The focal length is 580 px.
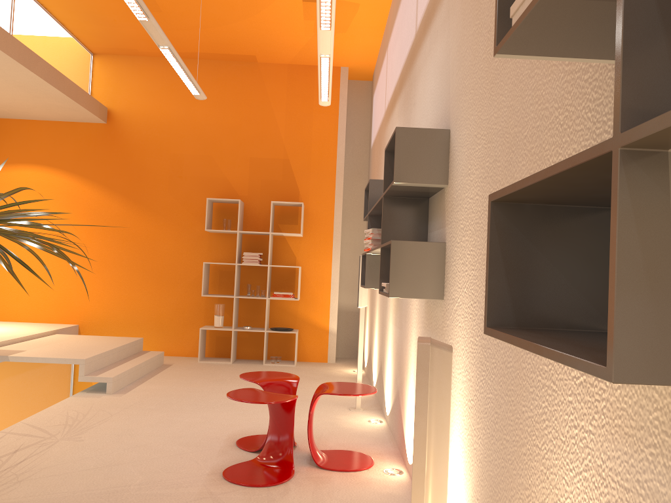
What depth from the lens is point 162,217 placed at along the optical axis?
24.5ft

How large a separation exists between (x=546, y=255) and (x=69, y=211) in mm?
7424

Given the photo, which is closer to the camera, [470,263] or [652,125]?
[652,125]

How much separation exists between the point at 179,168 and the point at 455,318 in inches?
230

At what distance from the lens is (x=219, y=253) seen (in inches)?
294

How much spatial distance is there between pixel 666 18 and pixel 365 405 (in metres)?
4.80

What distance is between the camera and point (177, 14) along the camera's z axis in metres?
6.24

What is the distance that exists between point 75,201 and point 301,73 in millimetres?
3350

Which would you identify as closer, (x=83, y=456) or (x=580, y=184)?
(x=580, y=184)

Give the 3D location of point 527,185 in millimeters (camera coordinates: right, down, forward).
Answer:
(296, -101, 893)

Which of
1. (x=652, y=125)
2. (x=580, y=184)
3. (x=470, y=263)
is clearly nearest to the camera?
(x=652, y=125)

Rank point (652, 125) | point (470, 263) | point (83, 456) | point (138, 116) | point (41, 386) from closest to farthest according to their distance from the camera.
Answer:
1. point (652, 125)
2. point (470, 263)
3. point (83, 456)
4. point (41, 386)
5. point (138, 116)

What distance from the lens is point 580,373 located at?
124 cm

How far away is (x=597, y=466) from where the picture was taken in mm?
1147

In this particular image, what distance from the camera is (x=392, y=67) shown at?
5355 millimetres

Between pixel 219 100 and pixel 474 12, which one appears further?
pixel 219 100

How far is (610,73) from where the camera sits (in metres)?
1.17

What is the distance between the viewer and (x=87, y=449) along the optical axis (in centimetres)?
359

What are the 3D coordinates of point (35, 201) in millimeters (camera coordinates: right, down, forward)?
(-1766, -295, 3416)

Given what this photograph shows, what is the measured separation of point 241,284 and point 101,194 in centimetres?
214

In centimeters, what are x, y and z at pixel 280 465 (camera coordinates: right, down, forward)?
(-32, 124, 337)

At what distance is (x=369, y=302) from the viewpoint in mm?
6701

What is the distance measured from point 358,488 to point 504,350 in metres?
1.74
